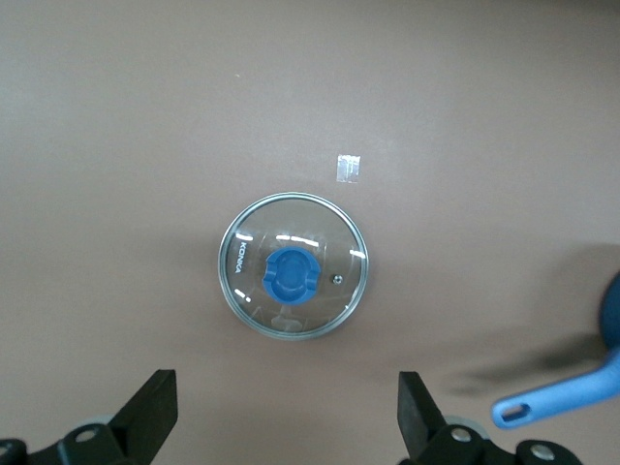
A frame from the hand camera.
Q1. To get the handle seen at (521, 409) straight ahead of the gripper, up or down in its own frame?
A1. Go down.

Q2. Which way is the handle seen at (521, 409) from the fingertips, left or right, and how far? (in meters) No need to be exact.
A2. Close to 0.21 m right.

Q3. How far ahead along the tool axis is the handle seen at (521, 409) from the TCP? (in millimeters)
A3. 184 mm ahead.

